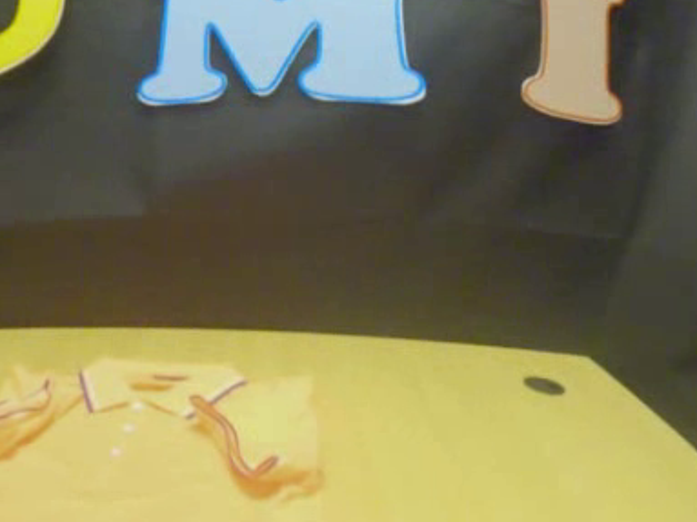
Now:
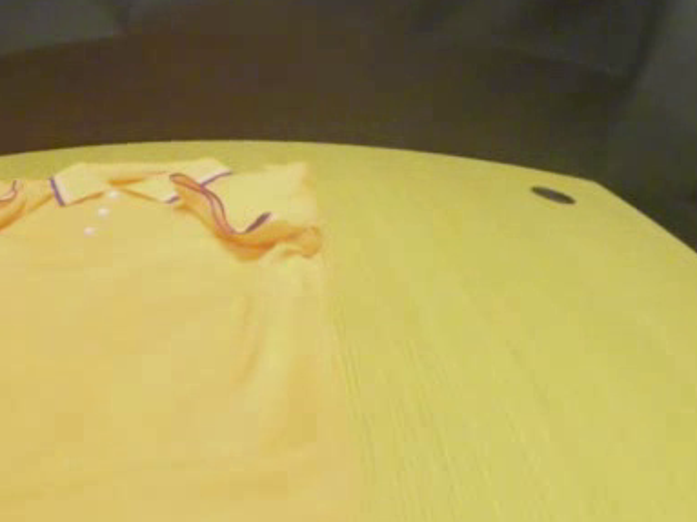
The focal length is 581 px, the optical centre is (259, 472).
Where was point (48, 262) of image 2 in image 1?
[81, 483]
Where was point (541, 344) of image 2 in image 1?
out of view
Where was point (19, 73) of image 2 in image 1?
[51, 246]
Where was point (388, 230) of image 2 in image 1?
[384, 450]
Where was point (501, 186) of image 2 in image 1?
[495, 378]
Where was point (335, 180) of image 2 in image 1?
[340, 385]
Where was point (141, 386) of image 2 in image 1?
out of view
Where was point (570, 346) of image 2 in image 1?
out of view
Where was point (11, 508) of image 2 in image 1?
out of view
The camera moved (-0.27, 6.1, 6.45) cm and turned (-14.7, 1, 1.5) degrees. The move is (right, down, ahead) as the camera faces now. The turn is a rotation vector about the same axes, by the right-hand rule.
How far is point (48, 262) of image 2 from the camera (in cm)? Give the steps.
In image 1: (81, 483)
Lens distortion: too large to triangulate
Depth by eye ~ 33.1 cm
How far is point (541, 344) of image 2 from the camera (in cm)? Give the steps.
In image 1: out of view, so can't triangulate
Depth by eye ~ 28.9 cm
